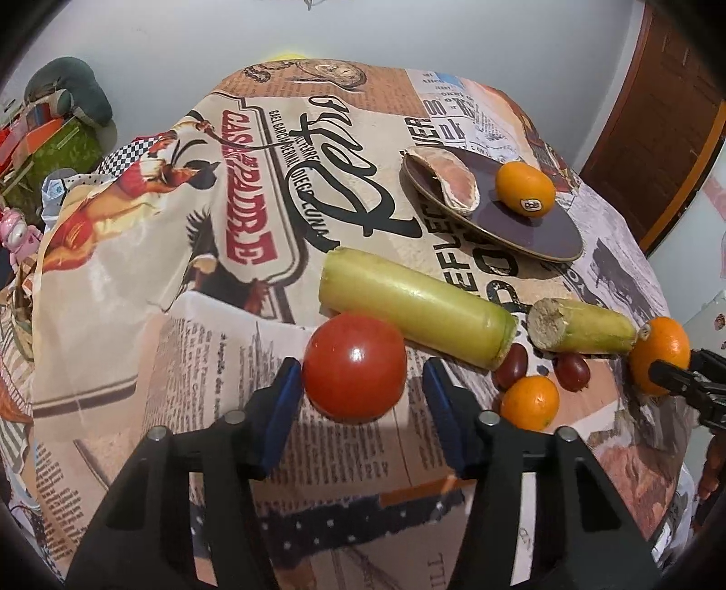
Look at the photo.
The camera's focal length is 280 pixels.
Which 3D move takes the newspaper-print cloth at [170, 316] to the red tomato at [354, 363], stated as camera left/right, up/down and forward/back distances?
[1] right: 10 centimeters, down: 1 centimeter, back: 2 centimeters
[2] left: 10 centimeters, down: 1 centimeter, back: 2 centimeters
1
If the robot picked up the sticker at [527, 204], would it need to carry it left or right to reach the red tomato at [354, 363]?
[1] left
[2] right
1
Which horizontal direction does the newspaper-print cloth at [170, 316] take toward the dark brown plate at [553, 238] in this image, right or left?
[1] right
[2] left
1
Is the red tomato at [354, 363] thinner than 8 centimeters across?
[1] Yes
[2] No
1
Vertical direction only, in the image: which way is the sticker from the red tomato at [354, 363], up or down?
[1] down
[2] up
2
